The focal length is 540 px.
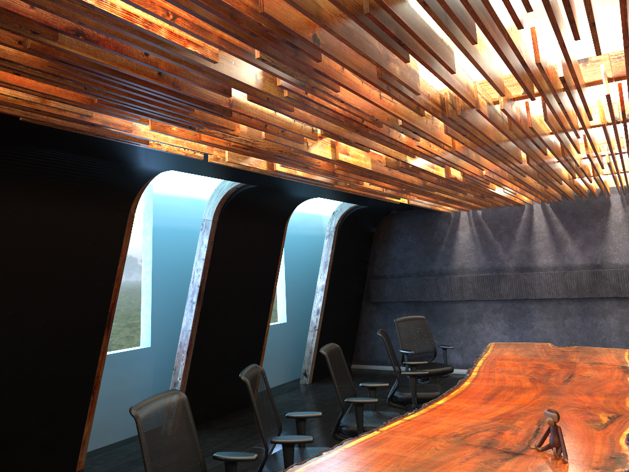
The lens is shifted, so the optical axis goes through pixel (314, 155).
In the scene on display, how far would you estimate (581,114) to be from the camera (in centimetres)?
390

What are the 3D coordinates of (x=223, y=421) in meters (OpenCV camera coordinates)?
(-1.24, 3.63, 7.36)

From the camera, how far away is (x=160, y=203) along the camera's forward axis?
7874 millimetres

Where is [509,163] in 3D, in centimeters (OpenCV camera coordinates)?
(206, 8, 569)

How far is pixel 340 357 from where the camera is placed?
542cm

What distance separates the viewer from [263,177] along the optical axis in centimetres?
627

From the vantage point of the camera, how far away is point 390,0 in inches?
85.3

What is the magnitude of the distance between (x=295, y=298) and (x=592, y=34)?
8.83 meters

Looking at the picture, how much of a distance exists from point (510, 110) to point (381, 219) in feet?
24.8

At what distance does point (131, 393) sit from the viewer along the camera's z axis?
273 inches

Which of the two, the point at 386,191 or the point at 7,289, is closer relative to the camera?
the point at 7,289

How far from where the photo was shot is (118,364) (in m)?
6.84

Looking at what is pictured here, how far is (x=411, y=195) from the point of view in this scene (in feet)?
24.8

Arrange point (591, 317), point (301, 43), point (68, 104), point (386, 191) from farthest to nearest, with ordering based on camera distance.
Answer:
point (591, 317) → point (386, 191) → point (68, 104) → point (301, 43)

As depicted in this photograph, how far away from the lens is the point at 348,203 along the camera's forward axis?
8986mm

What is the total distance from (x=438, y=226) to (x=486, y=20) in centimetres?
854

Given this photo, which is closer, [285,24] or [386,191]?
[285,24]

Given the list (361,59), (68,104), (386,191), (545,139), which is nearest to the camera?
(361,59)

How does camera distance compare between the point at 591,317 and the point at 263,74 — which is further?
the point at 591,317

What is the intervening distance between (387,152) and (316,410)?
468 cm

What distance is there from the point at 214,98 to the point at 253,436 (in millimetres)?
5081

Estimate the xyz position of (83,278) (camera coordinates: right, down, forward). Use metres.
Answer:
(-2.34, 1.25, 5.46)

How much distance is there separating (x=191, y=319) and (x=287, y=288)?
358cm
